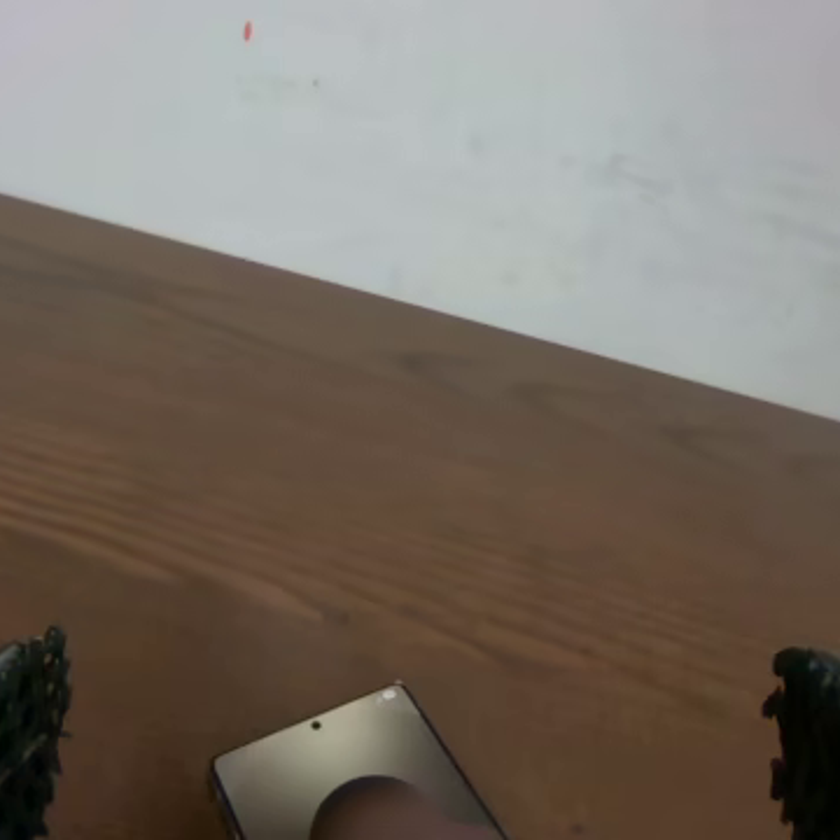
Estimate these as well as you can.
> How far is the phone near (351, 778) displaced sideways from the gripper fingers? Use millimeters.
28 mm left.
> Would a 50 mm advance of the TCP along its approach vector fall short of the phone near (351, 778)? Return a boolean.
True
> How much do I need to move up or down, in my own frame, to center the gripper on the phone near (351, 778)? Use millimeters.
144 mm down.
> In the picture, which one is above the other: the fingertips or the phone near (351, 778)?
The fingertips.
